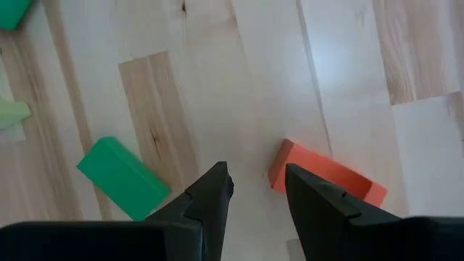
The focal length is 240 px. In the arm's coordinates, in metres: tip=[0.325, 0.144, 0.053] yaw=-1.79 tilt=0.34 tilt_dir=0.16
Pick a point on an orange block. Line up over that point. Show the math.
Orange block: at (367, 191)
Going straight down, the gripper lands at: (261, 155)
Offset right in the image ≈ 0.060 m
Offset up in the image ≈ -0.015 m
Image right, in the arm's axes = (cos(yaw), sin(yaw)) = (cos(-1.79), sin(-1.79)) = (-0.217, -0.976)
Image up, in the arm's axes = (-sin(yaw), cos(yaw)) = (0.976, -0.217)
Move = offset right × image right + offset up × image up = 0.060 × (-0.217, -0.976) + (-0.015) × (0.976, -0.217) = (-0.028, -0.055) m
New position = tip + move = (0.325, 0.144) + (-0.028, -0.055) = (0.297, 0.089) m
Length of the move = √((-0.028)² + (-0.055)²) = 0.062 m
Already lined up (within 0.02 m)? 0.062 ≥ 0.02, so no
